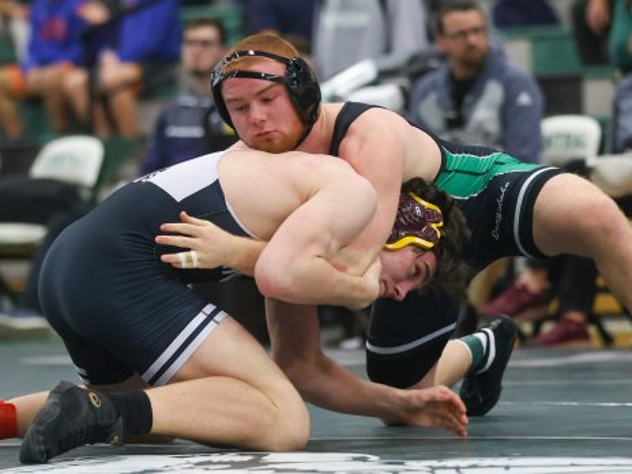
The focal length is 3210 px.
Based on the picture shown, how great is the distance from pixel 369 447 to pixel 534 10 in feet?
34.6

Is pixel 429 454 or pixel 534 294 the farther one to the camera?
pixel 534 294

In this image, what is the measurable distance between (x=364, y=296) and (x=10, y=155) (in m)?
12.6

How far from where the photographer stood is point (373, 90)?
14.3 m

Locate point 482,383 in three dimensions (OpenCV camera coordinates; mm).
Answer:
(471, 413, 9058)

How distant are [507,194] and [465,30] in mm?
5648

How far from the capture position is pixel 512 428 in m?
8.29

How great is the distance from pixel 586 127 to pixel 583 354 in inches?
81.9

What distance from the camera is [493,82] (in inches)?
555

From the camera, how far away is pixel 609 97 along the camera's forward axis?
16.5 meters

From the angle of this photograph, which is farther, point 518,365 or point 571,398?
point 518,365

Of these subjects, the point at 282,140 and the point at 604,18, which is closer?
the point at 282,140

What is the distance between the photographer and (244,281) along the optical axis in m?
14.0

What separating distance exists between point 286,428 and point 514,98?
682cm

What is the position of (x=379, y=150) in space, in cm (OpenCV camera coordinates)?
(15, -21, 766)

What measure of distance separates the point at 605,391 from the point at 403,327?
1.37 meters

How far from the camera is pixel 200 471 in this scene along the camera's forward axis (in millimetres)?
6666

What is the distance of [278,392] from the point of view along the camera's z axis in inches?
287

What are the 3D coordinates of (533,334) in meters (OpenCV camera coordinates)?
(0.98, 0.44, 14.51)

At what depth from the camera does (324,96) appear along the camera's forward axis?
14.2 metres

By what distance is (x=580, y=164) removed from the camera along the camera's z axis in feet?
42.2

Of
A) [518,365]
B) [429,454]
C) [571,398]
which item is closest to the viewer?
[429,454]

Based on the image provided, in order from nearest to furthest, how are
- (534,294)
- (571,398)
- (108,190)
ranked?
(571,398) < (534,294) < (108,190)
